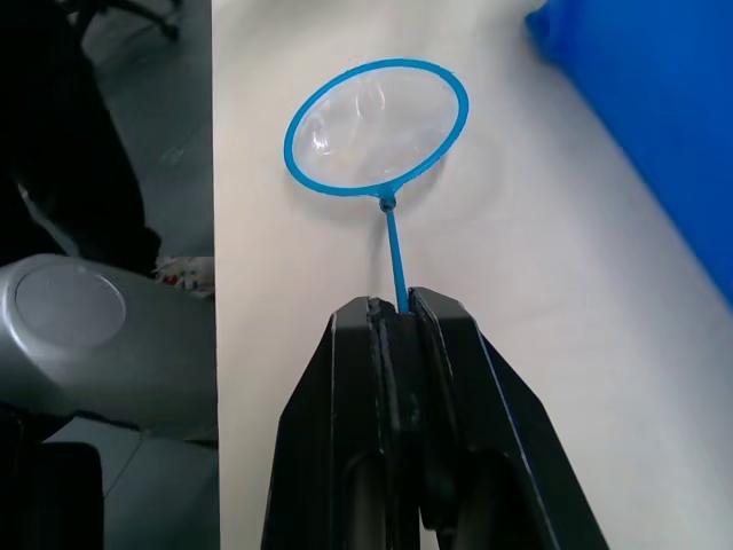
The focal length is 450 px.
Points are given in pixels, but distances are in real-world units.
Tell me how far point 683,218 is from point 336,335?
0.421 ft

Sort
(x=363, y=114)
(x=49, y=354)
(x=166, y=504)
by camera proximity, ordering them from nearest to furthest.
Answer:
(x=363, y=114) < (x=49, y=354) < (x=166, y=504)

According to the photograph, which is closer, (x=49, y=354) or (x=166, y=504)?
(x=49, y=354)

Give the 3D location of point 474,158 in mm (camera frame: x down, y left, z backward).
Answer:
(-42, -40, -167)

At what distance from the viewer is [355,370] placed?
0.065 meters

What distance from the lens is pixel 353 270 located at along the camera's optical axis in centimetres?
15.6

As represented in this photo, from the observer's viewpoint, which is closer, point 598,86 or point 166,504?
point 598,86

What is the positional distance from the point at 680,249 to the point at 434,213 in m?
0.078

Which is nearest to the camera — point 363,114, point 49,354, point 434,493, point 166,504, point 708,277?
point 434,493

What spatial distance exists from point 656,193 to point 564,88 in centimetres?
5.8

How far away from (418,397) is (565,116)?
14.7 cm

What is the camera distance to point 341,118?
0.601 ft

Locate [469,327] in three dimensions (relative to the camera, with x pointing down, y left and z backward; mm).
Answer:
(9, -16, -71)

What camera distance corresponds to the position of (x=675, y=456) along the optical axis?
0.363 ft

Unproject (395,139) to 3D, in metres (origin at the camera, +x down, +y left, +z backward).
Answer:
(-0.053, -0.012, -0.177)

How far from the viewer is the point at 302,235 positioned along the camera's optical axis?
168 millimetres

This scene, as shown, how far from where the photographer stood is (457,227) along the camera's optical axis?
0.507ft

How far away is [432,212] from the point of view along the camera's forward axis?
159 mm

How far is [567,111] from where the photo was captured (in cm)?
17.2

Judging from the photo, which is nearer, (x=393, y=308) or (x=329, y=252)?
(x=393, y=308)

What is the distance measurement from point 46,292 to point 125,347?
57 millimetres

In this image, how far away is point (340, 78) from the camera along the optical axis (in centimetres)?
19.0

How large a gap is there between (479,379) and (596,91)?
153 millimetres
